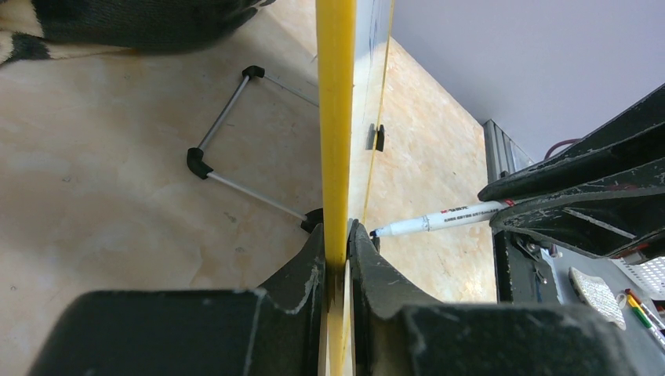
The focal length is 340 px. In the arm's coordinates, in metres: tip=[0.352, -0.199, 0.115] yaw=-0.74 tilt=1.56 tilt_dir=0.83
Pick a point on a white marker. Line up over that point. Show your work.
White marker: at (460, 215)
Where the gripper would land: (248, 308)
Offset right in the image ≈ 0.068 m
Offset up in the image ≈ 0.025 m
Image right, in the arm's axes = (cos(yaw), sin(yaw)) = (cos(-0.74), sin(-0.74)) = (0.738, -0.674)
Image up, in the arm's axes = (-sin(yaw), cos(yaw)) = (0.674, 0.738)
Move = offset right × image right + offset up × image up = 0.068 × (0.738, -0.674) + 0.025 × (0.674, 0.738) = (0.067, -0.027) m
New position = tip + move = (0.352, -0.199) + (0.067, -0.027) = (0.419, -0.226) m
Length of the move = √(0.067² + (-0.027)²) = 0.072 m
Already lined up (within 0.02 m)? 0.072 ≥ 0.02, so no
